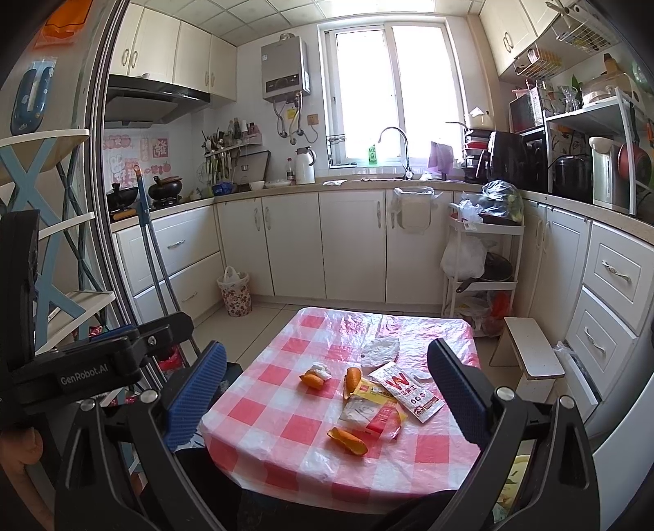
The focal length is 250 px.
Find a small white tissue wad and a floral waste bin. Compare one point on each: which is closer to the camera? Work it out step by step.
Small white tissue wad: pixel (321, 371), depth ≈ 48.3 cm
Floral waste bin: pixel (235, 293), depth ≈ 152.3 cm
Depths: 48.3 < 152.3
Closer: small white tissue wad
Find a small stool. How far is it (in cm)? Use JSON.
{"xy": [531, 351], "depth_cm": 63.4}
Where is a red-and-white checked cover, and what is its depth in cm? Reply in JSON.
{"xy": [285, 433], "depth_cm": 35.2}
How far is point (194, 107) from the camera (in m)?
1.33
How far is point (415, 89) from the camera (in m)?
1.45
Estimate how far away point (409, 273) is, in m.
1.35
